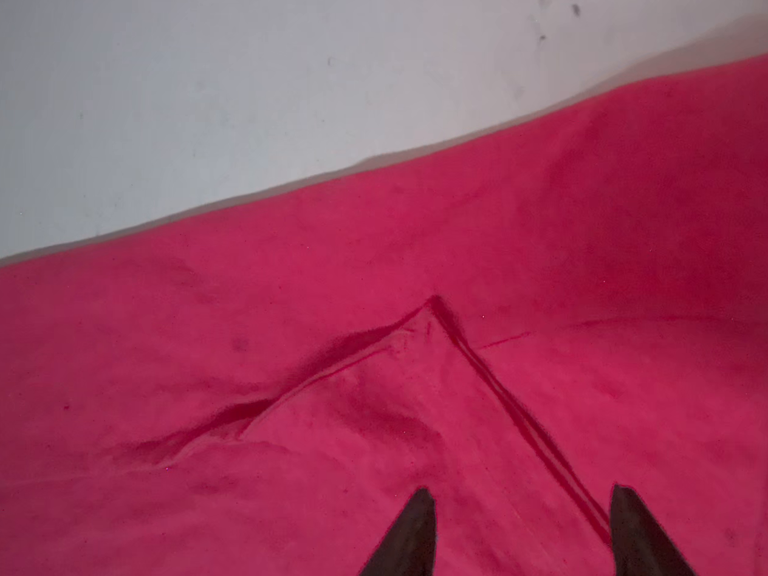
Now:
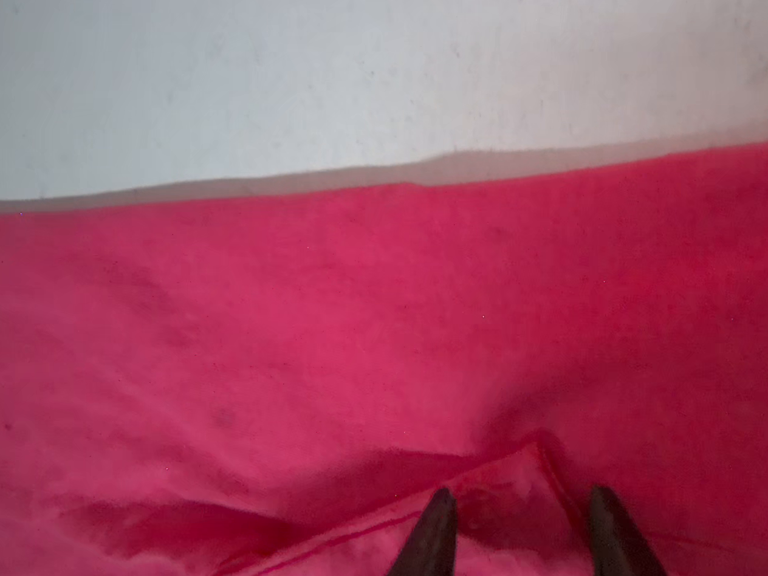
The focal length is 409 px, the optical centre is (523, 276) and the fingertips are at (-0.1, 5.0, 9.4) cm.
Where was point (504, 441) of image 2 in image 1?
[413, 309]
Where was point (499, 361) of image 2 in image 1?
[406, 261]
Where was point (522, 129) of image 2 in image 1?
[407, 137]
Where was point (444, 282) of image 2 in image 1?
[371, 223]
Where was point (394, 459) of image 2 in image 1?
[350, 338]
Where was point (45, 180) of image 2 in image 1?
[100, 222]
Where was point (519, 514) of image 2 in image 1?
[425, 347]
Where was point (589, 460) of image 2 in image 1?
[463, 306]
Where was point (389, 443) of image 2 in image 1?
[347, 331]
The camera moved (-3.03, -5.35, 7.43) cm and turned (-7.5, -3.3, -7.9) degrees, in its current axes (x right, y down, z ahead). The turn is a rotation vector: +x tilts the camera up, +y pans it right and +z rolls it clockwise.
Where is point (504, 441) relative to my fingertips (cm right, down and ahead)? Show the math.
Same point in image 1: (413, 309)
Lens distortion: small
Without the rotation = (413, 309) rotated by (7.5, 3.3, 7.9) degrees = (438, 242)
Parallax in y = 242 − 441 = -199 px
Pixels from centre = 242 − 276 = -34 px
Depth = (focal length × move down − pixels from centre × move ahead) / parallax = (409 × (-5.35) − (-34) × 7.43) / (-199) = (-2188.15 − (-252.62)) / (-199) = -1935.53 / (-199) = 9.7 cm
Right of the camera ≈ -0.5 cm
Down from the camera ≈ 3.7 cm
Offset = (right, down, depth) − fingertips = (-0.5, 3.7, 9.7) − (-0.1, 5.0, 9.4) = (-0.4, -1.3, 0.3) cm
Would the fingertips close on that exact spot? maybe
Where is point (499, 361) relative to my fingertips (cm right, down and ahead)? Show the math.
Same point in image 1: (406, 261)
Lens distortion: small
Without the rotation = (406, 261) rotated by (7.5, 3.3, 7.9) degrees = (436, 193)
Parallax in y = 193 − 361 = -168 px
Pixels from centre = 193 − 276 = -83 px
Depth = (focal length × move down − pixels from centre × move ahead) / parallax = (409 × (-5.35) − (-83) × 7.43) / (-168) = (-2188.15 − (-616.69)) / (-168) = -1571.46 / (-168) = 9.4 cm
Right of the camera ≈ -0.5 cm
Down from the camera ≈ 1.8 cm
Offset = (right, down, depth) − fingertips = (-0.5, 1.8, 9.4) − (-0.1, 5.0, 9.4) = (-0.4, -3.2, 0.0) cm
Would the fingertips close on that exact spot? no
